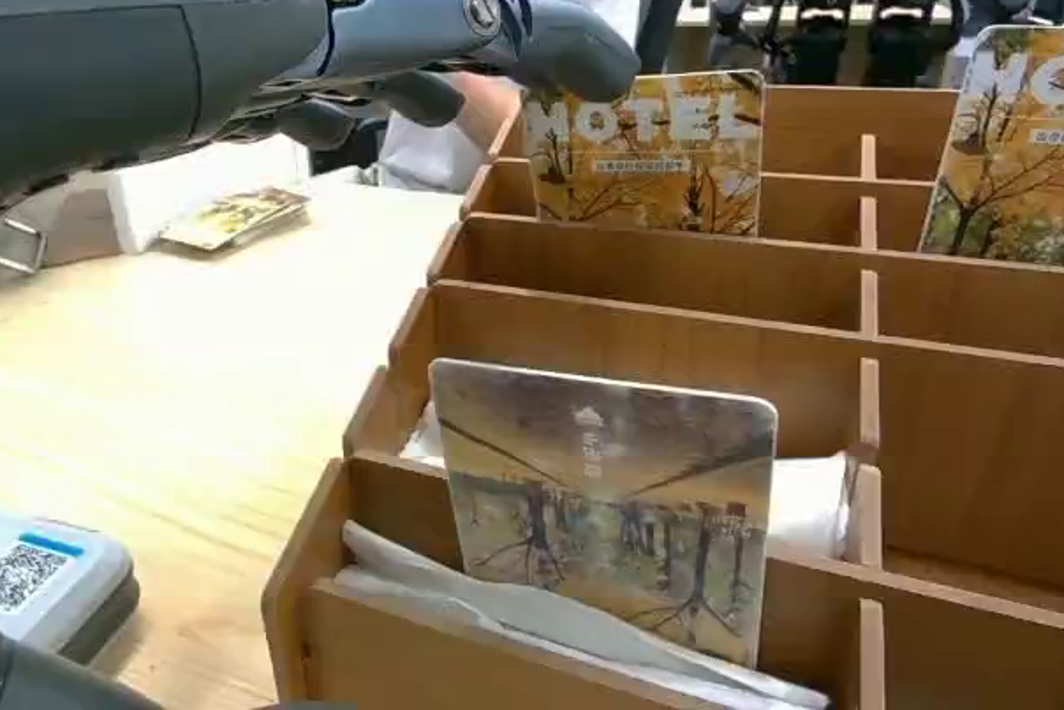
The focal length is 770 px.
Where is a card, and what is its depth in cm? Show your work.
Location: (606, 471)
Endpoints: (451, 493), (766, 533)
Apparent size = √((766 − 451)² + (533 − 493)²) = 318 px
True size ≈ 5.2 cm
Depth = focal length × true size / apparent size = 770 × 5.2 / 318 = 12.6 cm
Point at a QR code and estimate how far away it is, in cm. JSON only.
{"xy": [25, 568], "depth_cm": 20.6}
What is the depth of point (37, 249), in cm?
52.6
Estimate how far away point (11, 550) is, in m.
0.213
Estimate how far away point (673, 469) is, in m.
0.115
